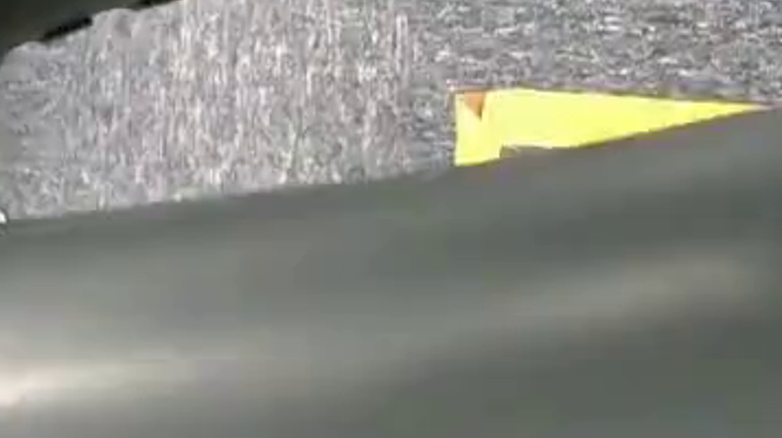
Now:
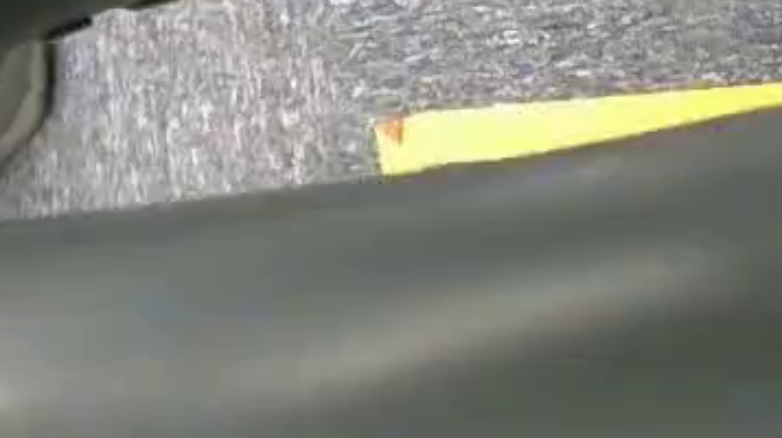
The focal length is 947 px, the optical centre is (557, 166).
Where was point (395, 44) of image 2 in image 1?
[487, 13]
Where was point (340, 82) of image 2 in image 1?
[424, 43]
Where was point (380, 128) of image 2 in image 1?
[460, 97]
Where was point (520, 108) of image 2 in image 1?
[611, 98]
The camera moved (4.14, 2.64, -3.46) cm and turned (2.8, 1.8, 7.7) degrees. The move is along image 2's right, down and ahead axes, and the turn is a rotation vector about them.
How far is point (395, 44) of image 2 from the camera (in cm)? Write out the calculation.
Same point in image 1: (487, 13)
Lens distortion: small
Corrected for the turn = (487, 13) rotated by (-2.8, -1.8, -7.7) degrees = (441, 72)
Disparity in x = 441 - 395 = 46 px
Pixels from centre = 441 - 557 = -116 px
Depth = (focal length * move right - pixels from centre * move ahead) / disparity = (947 * 4.14 - (-116) * (-3.46)) / 46 = (3920.58 - 401.36) / 46 = 3519.22 / 46 = 76.5 cm
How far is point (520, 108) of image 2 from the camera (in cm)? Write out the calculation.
Same point in image 1: (611, 98)
Lens distortion: small
Corrected for the turn = (611, 98) rotated by (-2.8, -1.8, -7.7) degrees = (575, 140)
Disparity in x = 575 - 520 = 55 px
Pixels from centre = 575 - 557 = 18 px
Depth = (focal length * move right - pixels from centre * move ahead) / disparity = (947 * 4.14 - 18 * (-3.46)) / 55 = (3920.58 - (-62.28)) / 55 = 3982.86 / 55 = 72.4 cm
